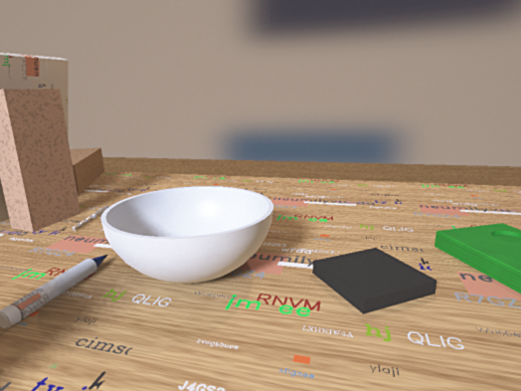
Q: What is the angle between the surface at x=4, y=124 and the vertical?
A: 0°
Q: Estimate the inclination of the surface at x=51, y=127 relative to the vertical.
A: 0°
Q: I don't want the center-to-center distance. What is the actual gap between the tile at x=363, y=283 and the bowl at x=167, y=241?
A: 3.5 centimeters
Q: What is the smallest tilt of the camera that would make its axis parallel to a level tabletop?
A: 16°
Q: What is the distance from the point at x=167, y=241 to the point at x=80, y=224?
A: 18.9 centimeters
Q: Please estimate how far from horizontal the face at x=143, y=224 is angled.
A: 60°
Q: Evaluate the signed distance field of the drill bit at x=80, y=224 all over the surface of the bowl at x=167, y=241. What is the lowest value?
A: 9.1 centimeters
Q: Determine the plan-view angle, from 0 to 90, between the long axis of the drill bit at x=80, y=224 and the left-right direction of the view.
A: 86°
